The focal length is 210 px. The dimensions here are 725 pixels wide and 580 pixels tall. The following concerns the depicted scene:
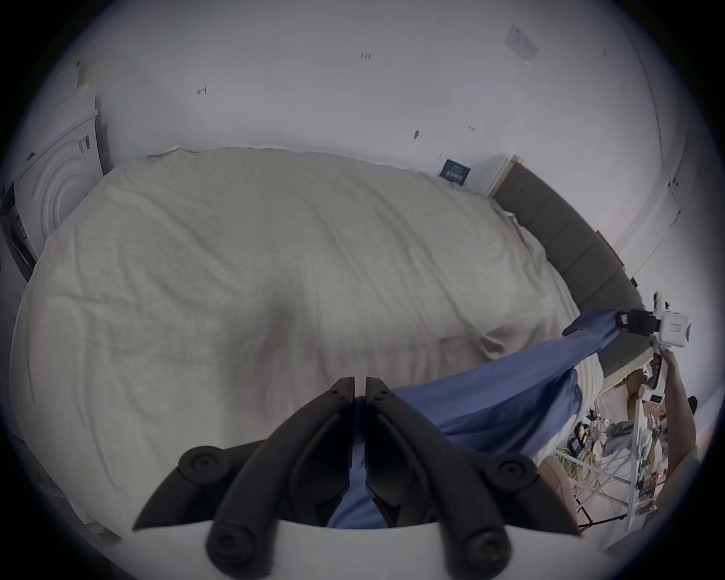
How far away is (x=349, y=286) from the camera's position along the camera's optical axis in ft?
1.17

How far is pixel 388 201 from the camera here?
58.5 centimetres

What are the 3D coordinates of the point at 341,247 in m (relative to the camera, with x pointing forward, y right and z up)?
(0.407, -0.042, 0.084)

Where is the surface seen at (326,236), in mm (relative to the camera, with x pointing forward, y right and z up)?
(414, -74, 109)

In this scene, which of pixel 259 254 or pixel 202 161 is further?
pixel 202 161

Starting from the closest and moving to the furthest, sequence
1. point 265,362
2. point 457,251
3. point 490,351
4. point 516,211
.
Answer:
point 265,362 < point 490,351 < point 457,251 < point 516,211

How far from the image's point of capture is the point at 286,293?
31.2 cm

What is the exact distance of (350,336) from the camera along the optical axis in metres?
0.30

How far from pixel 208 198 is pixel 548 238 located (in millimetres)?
1259

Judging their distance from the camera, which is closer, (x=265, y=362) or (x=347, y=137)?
(x=265, y=362)

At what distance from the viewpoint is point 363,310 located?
1.101ft

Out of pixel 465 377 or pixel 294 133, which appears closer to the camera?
pixel 465 377

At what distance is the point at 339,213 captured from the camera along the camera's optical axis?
47.8 centimetres

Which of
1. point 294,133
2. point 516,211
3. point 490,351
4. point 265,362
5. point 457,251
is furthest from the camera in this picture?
point 516,211

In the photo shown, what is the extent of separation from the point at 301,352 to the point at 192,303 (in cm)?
18.2

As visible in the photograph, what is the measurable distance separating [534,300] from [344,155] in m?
0.96

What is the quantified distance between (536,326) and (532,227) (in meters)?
0.62

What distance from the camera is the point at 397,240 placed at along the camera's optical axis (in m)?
0.47

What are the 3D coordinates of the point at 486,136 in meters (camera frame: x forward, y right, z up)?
(0.819, 0.659, 0.827)

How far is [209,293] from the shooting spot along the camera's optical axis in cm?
26.9

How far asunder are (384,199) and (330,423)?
608mm

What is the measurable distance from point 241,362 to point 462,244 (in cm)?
59.9

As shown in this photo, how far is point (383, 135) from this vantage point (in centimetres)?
80.2
